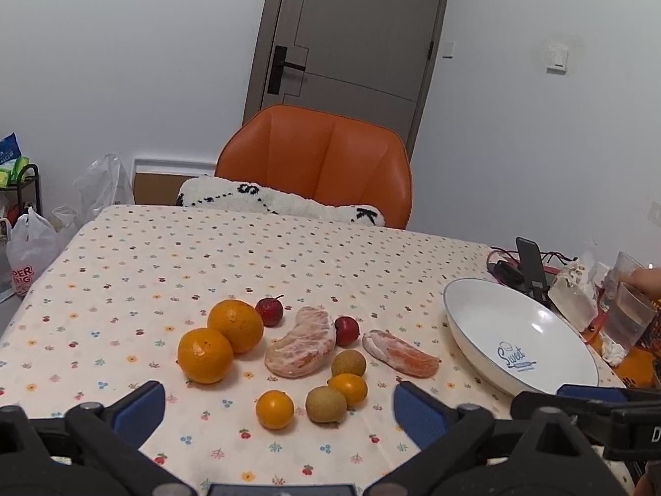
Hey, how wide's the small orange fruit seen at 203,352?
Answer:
I'd estimate 3.8 centimeters.
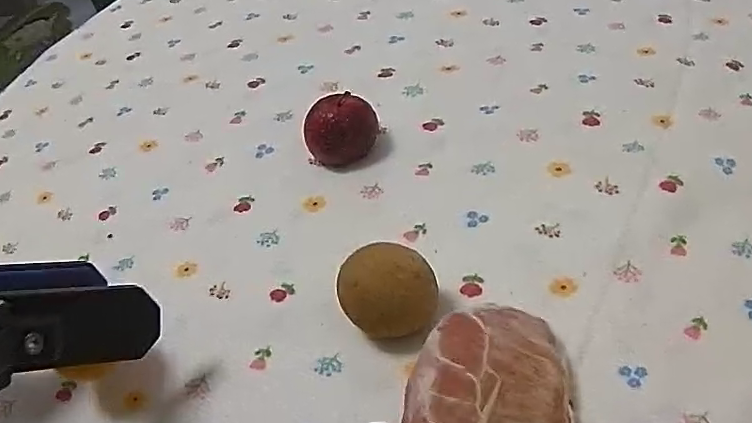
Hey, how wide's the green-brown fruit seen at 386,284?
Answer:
I'd estimate 2.6 centimeters.
